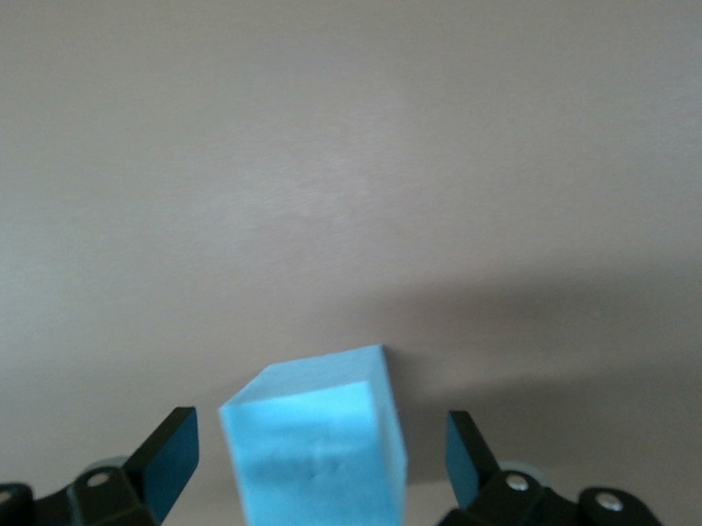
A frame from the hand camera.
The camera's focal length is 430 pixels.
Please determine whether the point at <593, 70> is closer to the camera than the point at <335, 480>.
No

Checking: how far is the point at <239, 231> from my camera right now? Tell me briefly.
222 millimetres or so.

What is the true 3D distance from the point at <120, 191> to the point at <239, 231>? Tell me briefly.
It comes to 73 millimetres.

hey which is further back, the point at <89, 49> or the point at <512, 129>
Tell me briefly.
The point at <89, 49> sits farther back.

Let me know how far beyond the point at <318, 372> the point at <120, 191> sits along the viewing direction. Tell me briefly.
Depth difference is 52 millimetres.

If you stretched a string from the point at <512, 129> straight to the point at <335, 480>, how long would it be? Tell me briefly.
About 171 millimetres apart.

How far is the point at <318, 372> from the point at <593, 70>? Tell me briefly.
I'd say 186 millimetres.

